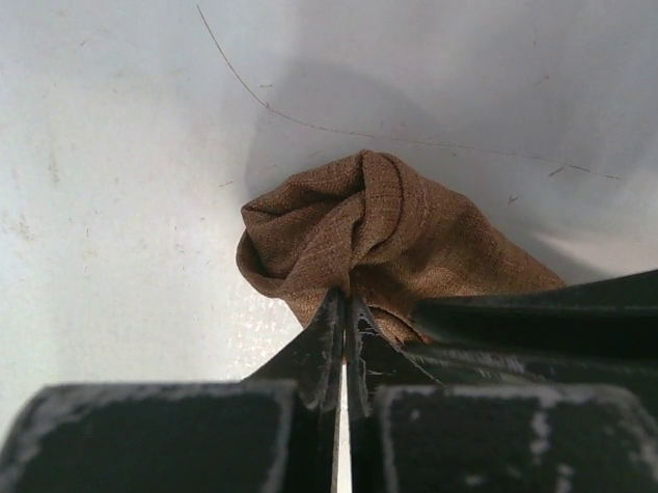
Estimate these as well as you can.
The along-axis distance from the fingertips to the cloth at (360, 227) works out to 16 millimeters.
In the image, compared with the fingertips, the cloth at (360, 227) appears higher.
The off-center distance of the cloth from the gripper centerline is 4 millimeters right.
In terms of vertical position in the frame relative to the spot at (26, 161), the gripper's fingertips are further down.
